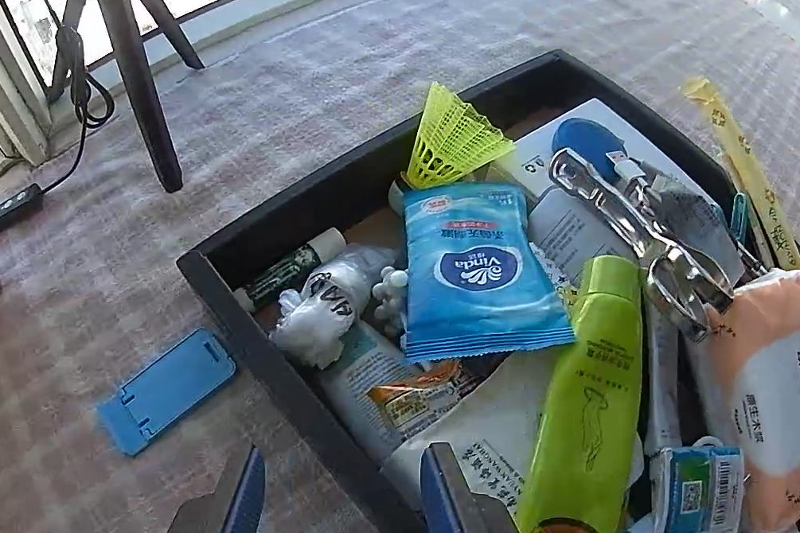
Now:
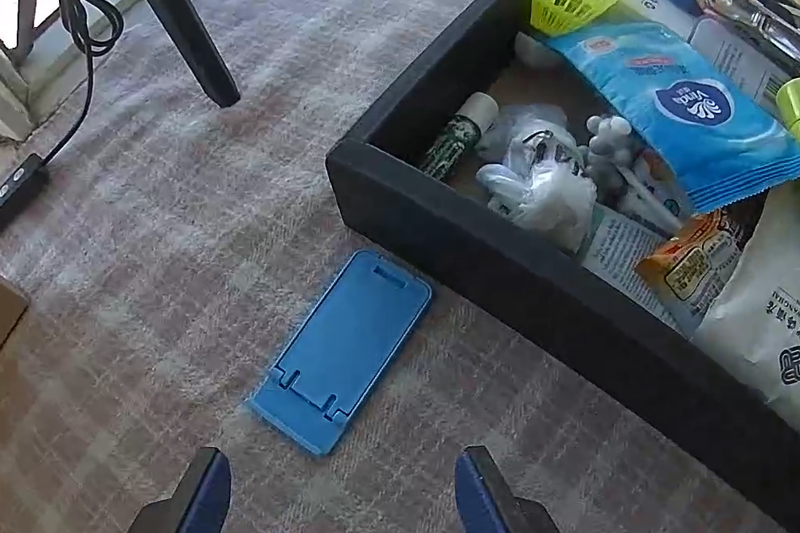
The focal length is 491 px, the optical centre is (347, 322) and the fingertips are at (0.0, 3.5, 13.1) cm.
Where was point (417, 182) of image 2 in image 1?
[218, 293]
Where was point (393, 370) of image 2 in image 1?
[189, 416]
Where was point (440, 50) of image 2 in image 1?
[290, 195]
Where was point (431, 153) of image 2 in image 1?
[271, 270]
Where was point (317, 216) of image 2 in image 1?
[186, 295]
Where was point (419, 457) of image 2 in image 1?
[187, 479]
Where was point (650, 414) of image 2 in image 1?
[366, 512]
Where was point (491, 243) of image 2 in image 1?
[246, 349]
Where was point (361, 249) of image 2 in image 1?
[203, 327]
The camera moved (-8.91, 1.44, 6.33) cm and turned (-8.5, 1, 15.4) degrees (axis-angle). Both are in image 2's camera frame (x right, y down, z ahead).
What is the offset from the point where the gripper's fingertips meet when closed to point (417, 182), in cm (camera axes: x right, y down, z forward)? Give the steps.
Same point in image 1: (218, 293)
Lens distortion: small
Without the rotation = (218, 293) rotated by (8.5, -1, -15.4) degrees = (194, 257)
Shift in x = 194 − 417 = -223 px
Pixels from centre = 194 − 347 = -153 px
Depth = (focal length × move right − pixels from centre × move ahead) ÷ shift = (491 × (-8.91) − (-153) × 6.33) ÷ (-223) = (-4374.81 − (-968.49)) ÷ (-223) = -3406.32 ÷ (-223) = 15.3 cm
Right of the camera ≈ 2.2 cm
Down from the camera ≈ -4.5 cm
Offset = (right, down, depth) − fingertips = (2.2, -4.5, 15.3) − (0.0, 3.5, 13.1) = (2.2, -8.0, 2.2) cm
If I closed now, would that point be between the fingertips? no
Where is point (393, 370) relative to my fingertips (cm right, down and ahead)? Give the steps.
Same point in image 1: (189, 416)
Lens distortion: small
Without the rotation = (189, 416) rotated by (8.5, -1, -15.4) degrees = (204, 382)
Shift in x = 204 − 393 = -189 px
Pixels from centre = 204 − 347 = -143 px
Depth = (focal length × move right − pixels from centre × move ahead) ÷ shift = (491 × (-8.91) − (-143) × 6.33) ÷ (-189) = (-4374.81 − (-905.19)) ÷ (-189) = -3469.62 ÷ (-189) = 18.4 cm
Right of the camera = (x − centre x) × depth ÷ focal length = (393 − 347) × 18.4 ÷ 491 = 1.7 cm
Down from the camera = (y − centre y) × depth ÷ focal length = (370 − 322) × 18.4 ÷ 491 = 1.8 cm
Offset = (right, down, depth) − fingertips = (1.7, 1.8, 18.4) − (0.0, 3.5, 13.1) = (1.7, -1.7, 5.3) cm
If I closed now, would that point be between the fingertips? no
